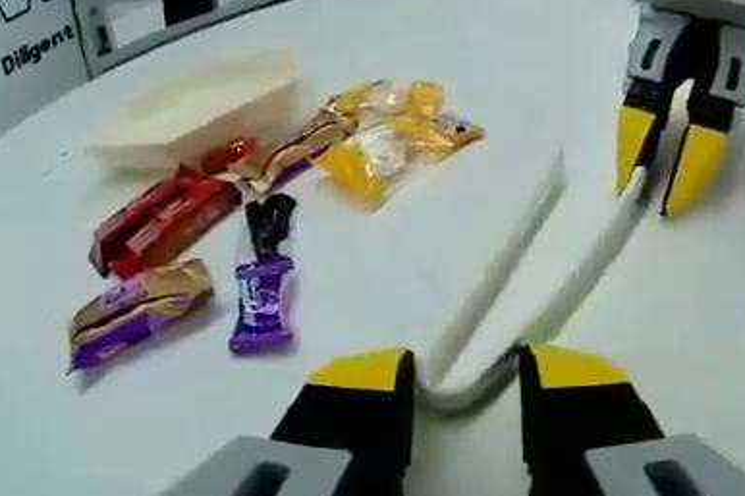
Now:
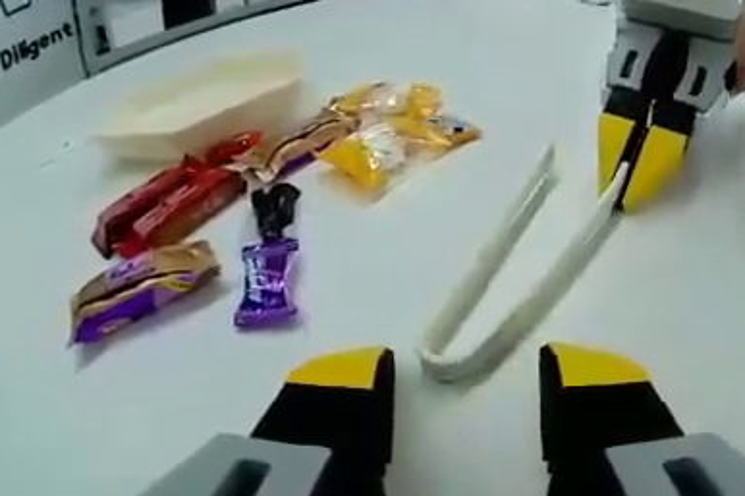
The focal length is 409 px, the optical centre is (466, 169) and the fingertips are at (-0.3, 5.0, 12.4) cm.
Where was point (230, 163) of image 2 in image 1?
[224, 172]
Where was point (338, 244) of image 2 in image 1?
[336, 256]
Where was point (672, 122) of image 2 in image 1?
[710, 119]
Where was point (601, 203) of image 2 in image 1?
[618, 207]
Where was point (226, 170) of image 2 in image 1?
[219, 181]
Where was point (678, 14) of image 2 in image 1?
[704, 2]
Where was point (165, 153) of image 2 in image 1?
[161, 162]
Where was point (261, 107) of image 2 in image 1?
[258, 110]
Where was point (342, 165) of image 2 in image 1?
[339, 172]
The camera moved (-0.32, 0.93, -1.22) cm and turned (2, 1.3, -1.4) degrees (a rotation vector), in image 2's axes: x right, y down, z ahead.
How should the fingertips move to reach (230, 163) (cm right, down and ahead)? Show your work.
In image 1: (224, 172)
Lens distortion: large, but it has little effect on this depth
With the camera's turn undone = (224, 172) rotated by (-2, -1.3, 1.4) degrees = (211, 180)
Disparity in x = 211 − 230 = -19 px
Pixels from centre = 211 − 466 = -255 px
Depth = (focal length × move right − pixels from centre × move ahead) ÷ disparity = (409 × (-0.32) − (-255) × (-1.22)) ÷ (-19) = (-130.88 − 311.1) ÷ (-19) = -441.98 ÷ (-19) = 23.3 cm
Right of the camera ≈ -15.3 cm
Down from the camera ≈ -0.4 cm
From the fingertips = (right, down, depth) − fingertips = (-15.3, -0.4, 23.3) − (-0.3, 5.0, 12.4) = (-15.0, -5.4, 10.9) cm
Between the fingers? no
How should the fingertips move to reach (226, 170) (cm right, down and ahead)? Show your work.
In image 1: (219, 181)
Lens distortion: large, but it has little effect on this depth
With the camera's turn undone = (219, 181) rotated by (-2, -1.3, 1.4) degrees = (205, 189)
Disparity in x = 205 − 226 = -21 px
Pixels from centre = 205 − 466 = -261 px
Depth = (focal length × move right − pixels from centre × move ahead) ÷ disparity = (409 × (-0.32) − (-261) × (-1.22)) ÷ (-21) = (-130.88 − 318.42) ÷ (-21) = -449.3 ÷ (-21) = 21.4 cm
Right of the camera ≈ -14.4 cm
Down from the camera ≈ 0.1 cm
From the fingertips = (right, down, depth) − fingertips = (-14.4, 0.1, 21.4) − (-0.3, 5.0, 12.4) = (-14.1, -4.9, 9.0) cm
Between the fingers? no
